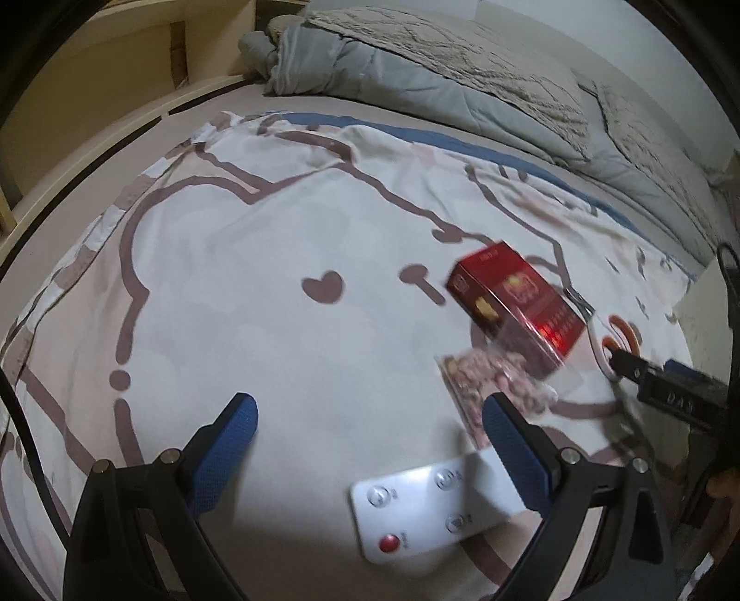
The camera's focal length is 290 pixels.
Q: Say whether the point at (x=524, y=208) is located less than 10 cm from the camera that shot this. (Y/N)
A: N
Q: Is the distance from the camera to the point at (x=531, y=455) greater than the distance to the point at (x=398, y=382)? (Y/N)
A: N
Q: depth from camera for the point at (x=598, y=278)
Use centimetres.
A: 20
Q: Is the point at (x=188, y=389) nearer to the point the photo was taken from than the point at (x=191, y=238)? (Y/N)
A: Y
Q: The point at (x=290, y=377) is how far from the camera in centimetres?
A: 13
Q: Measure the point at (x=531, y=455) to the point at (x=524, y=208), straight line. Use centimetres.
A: 25
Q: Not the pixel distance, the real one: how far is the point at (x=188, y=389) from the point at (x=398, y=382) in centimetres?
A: 10
